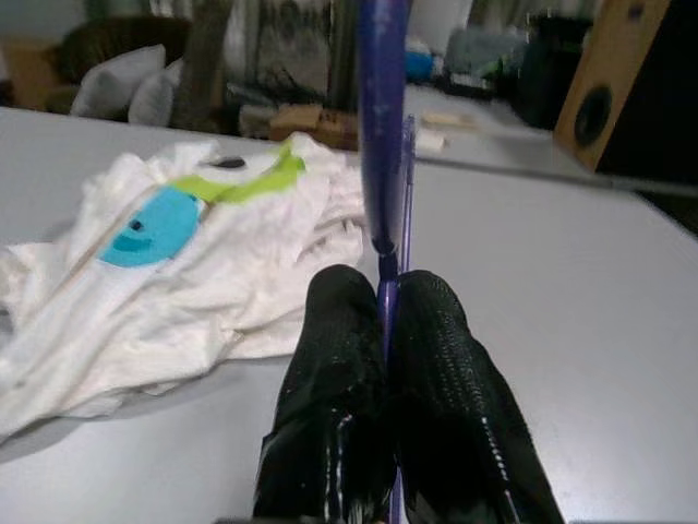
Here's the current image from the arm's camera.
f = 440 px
Going by depth from the camera, is point (360, 302) the nearer one relative to point (301, 177)? Write 1 for yes and 0 for no.
1
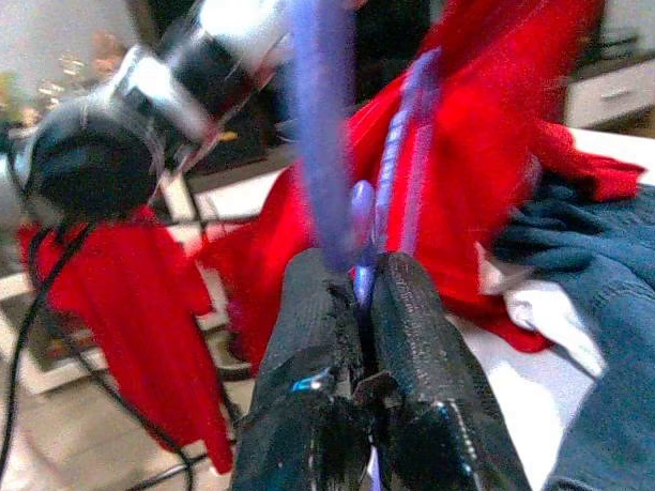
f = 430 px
Going by depth from the camera, is point (534, 444) the nearer one relative to point (238, 49)? Write 1 for yes and 0 for no.
0
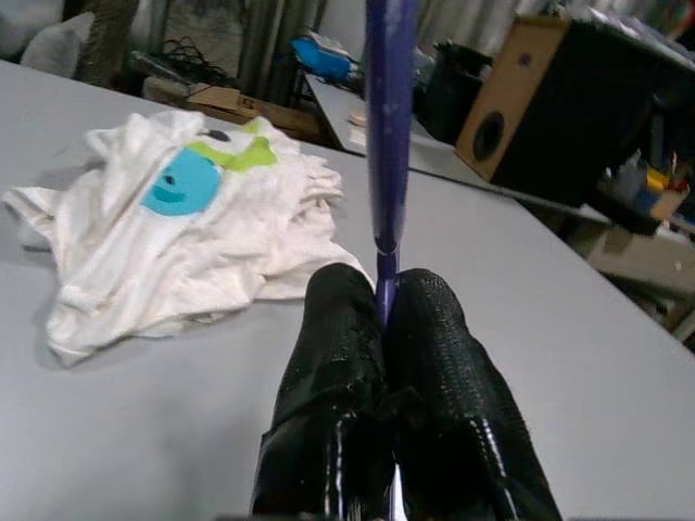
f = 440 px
Going by depth from the camera, is point (42, 343) the nearer one relative to point (223, 282)? Write 1 for yes and 0 for no.
1
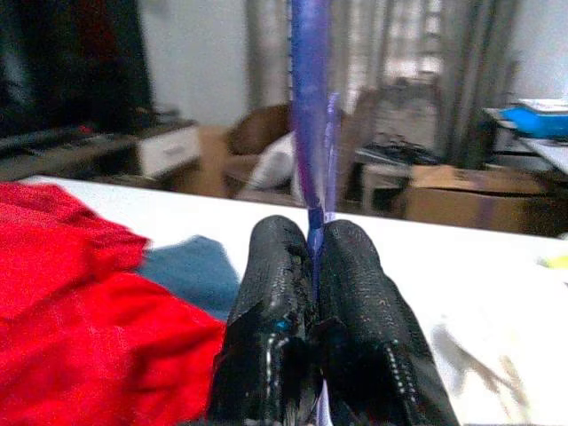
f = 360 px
Going by depth from the camera, is point (2, 372) the nearer one relative to point (440, 280)? Write 1 for yes and 0 for no.
1
